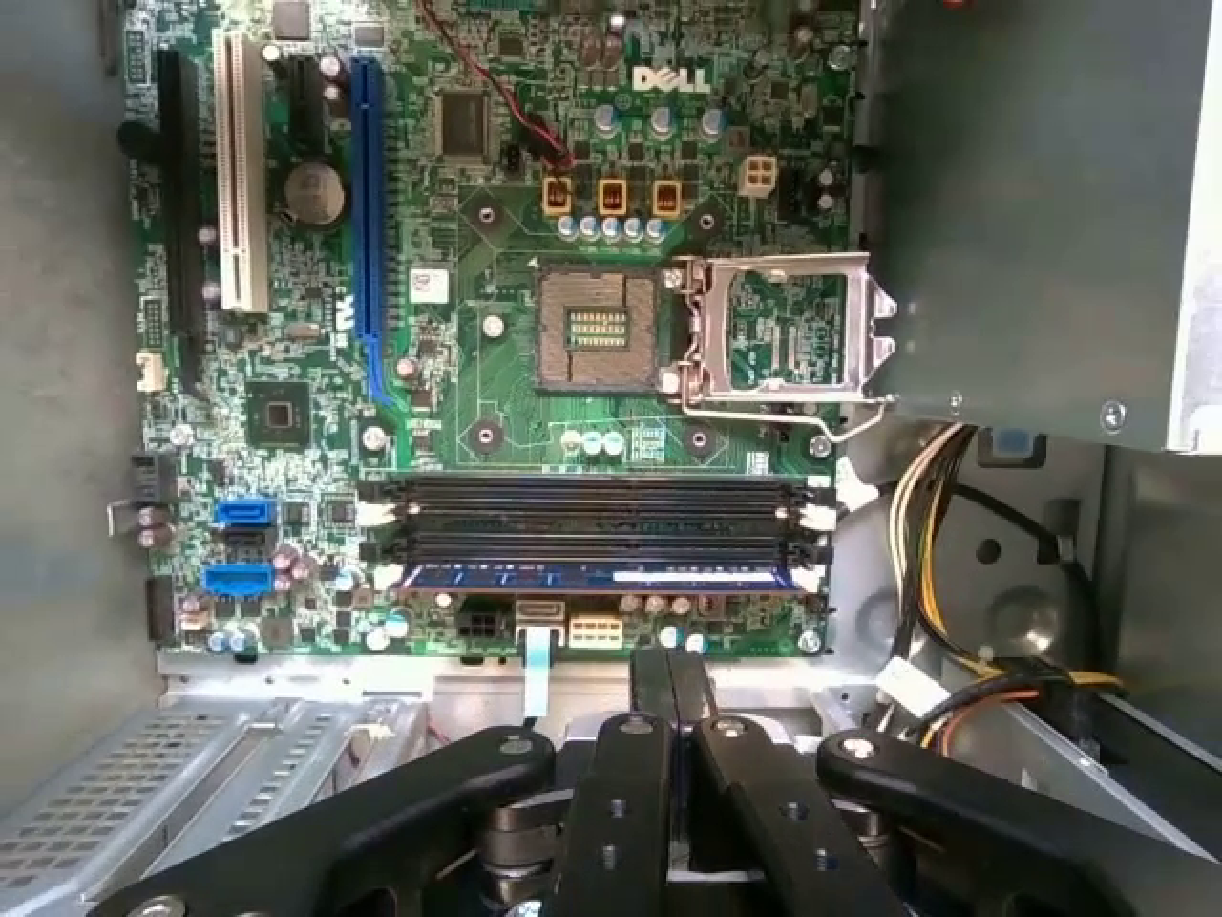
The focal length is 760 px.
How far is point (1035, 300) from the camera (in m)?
0.16
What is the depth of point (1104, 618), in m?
0.28
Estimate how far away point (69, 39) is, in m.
0.23
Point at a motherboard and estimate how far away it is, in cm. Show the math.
Location: (503, 339)
Edges: (138, 329), (862, 329)
Span in the image = 862 − 138 = 724 px
Actual span ≈ 24.2 cm
Depth = focal length × actual span / span in the image = 760 × 24.2 / 724 = 25.4 cm
